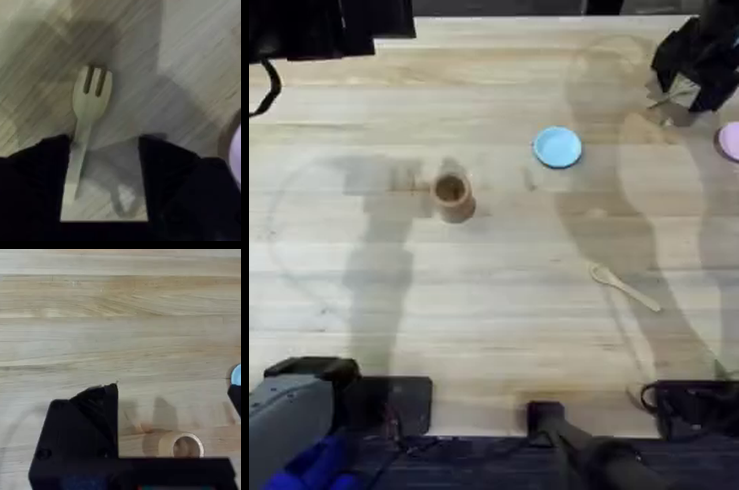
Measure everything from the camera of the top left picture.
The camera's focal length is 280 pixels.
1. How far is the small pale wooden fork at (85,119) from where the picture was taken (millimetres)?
195 mm
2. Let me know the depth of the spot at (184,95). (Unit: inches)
7.8 in
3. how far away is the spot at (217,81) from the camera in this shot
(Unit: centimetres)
19.6 cm
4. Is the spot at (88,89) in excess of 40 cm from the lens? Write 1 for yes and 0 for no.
0
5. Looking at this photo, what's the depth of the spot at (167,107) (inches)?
7.9 in
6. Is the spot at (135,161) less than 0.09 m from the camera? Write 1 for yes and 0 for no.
0
